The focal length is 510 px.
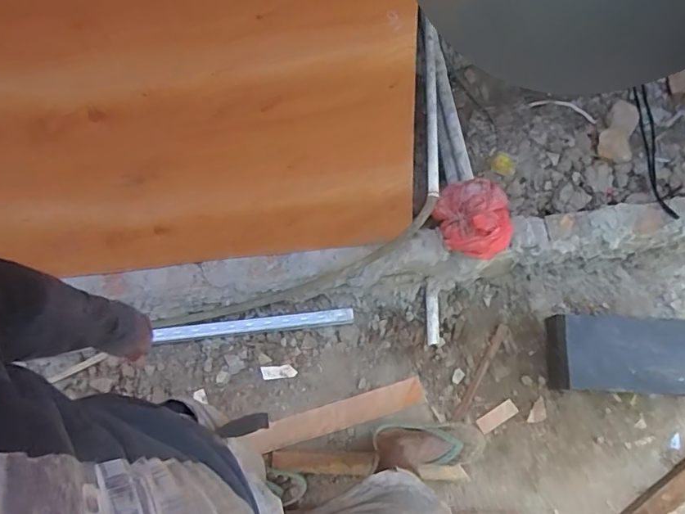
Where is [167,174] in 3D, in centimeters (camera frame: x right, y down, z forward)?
(-36.4, -17.1, 108.2)

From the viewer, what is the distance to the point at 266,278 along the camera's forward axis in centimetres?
129.9

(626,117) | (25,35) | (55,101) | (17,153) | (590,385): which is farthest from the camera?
(626,117)

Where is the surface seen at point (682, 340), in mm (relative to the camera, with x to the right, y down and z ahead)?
(905, 221, 1337)

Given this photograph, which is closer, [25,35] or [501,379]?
[25,35]

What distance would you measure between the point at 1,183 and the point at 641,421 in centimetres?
169.4

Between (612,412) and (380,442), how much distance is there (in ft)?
2.28

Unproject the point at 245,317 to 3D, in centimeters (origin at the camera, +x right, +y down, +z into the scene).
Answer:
(-27.0, 17.1, 144.7)

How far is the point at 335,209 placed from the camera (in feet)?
3.91

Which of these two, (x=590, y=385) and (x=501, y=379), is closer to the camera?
(x=590, y=385)

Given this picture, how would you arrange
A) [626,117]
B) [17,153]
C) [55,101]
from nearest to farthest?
1. [55,101]
2. [17,153]
3. [626,117]

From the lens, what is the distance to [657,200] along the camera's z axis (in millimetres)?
1352

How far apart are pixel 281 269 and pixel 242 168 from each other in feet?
1.02

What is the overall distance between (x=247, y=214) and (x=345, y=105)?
35.9cm

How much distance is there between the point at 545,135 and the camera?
56.31 inches

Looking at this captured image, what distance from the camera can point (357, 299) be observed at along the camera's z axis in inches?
57.39

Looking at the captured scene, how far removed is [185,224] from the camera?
1.19 m

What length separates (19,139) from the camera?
39.23 inches

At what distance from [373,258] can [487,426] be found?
0.60m

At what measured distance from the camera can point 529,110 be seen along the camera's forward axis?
4.763 feet

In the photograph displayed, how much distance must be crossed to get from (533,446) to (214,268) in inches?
39.07

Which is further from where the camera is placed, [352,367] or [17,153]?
[352,367]

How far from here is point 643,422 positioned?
1.42m
